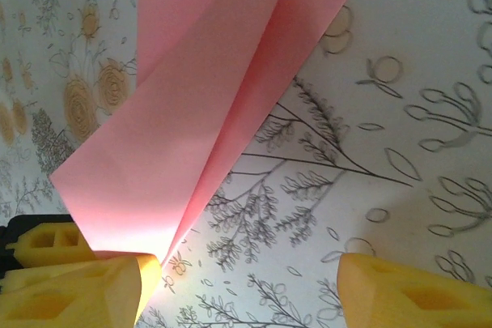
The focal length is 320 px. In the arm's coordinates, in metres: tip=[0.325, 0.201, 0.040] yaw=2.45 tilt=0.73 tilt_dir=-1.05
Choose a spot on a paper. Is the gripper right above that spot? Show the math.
Paper: at (243, 36)
Going straight down, the gripper lands at: (287, 235)
Gap right in the image ≈ -0.008 m
Gap up in the image ≈ 0.068 m
Image right, in the arm's axes = (cos(yaw), sin(yaw)) = (cos(2.45), sin(2.45)) = (-0.770, 0.638)
Image up, in the arm's axes = (-sin(yaw), cos(yaw)) = (-0.638, -0.770)
Move = gap right × image right + gap up × image up = -0.008 × (-0.770, 0.638) + 0.068 × (-0.638, -0.770) = (-0.037, -0.057) m
New position = tip + move = (0.325, 0.201) + (-0.037, -0.057) = (0.288, 0.144) m
Distance to move = √((-0.037)² + (-0.057)²) = 0.068 m
Lined up (within 0.02 m)? 0.068 ≥ 0.02, so no
